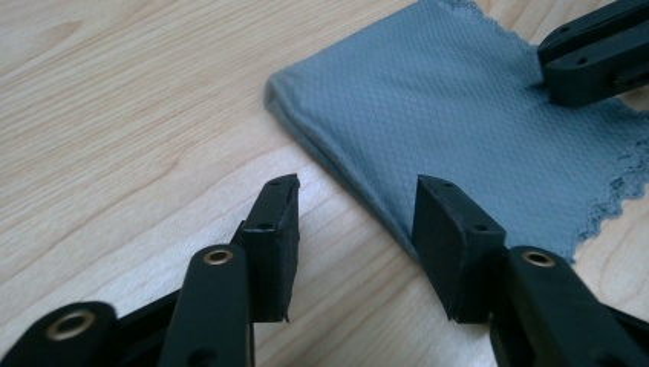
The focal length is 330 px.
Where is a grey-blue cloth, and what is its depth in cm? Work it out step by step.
Pixel: (418, 100)
Edge pixels: (372, 26), (584, 238)
Apparent span = √((584 − 372)² + (238 − 26)²) = 300 px
Real span ≈ 12.3 cm
Depth = focal length × real span ÷ apparent span = 330 × 12.3 ÷ 300 = 13.5 cm
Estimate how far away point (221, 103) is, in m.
0.14
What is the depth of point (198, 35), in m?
0.15
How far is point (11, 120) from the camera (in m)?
0.12
